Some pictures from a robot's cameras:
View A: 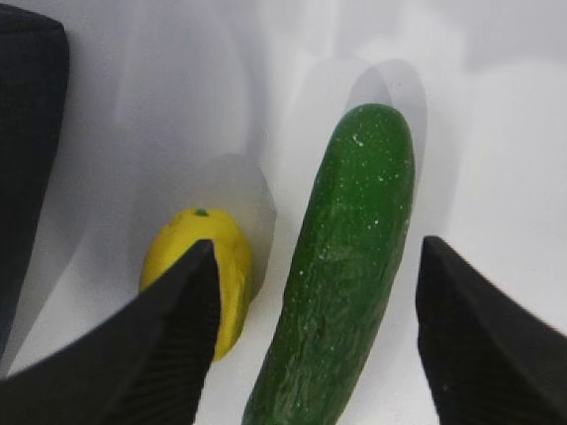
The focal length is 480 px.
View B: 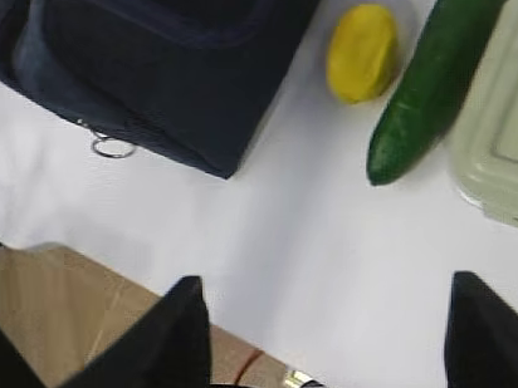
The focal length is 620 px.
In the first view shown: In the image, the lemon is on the left.
